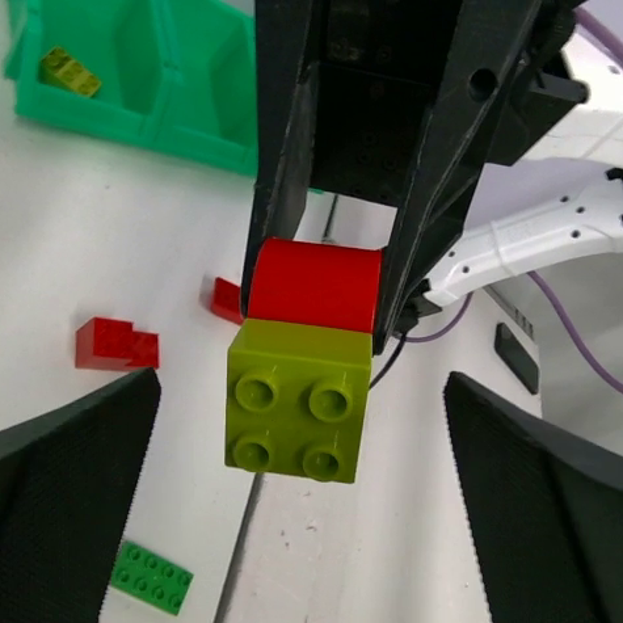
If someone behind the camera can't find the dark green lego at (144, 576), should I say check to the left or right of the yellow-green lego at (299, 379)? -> Left
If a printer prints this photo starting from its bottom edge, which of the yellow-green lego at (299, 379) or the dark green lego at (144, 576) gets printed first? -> The dark green lego
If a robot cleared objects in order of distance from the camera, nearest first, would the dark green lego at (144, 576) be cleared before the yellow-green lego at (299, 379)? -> No
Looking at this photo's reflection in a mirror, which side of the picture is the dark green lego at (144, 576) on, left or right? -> Right
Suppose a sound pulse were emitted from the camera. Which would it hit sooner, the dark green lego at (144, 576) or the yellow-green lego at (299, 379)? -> The yellow-green lego
